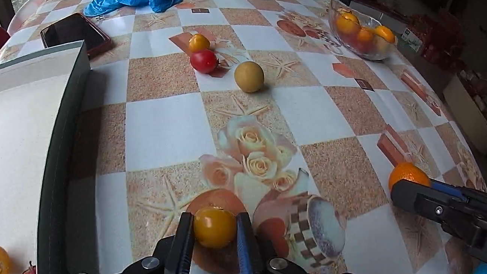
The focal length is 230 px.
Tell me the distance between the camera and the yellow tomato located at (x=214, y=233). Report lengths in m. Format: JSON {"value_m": 0.109}
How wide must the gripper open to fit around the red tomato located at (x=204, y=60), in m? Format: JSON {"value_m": 0.023}
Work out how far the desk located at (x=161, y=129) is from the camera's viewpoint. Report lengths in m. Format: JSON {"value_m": 0.166}
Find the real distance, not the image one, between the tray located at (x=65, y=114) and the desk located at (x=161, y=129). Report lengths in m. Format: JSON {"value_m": 0.073}
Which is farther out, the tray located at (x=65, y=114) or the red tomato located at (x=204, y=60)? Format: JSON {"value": "red tomato"}
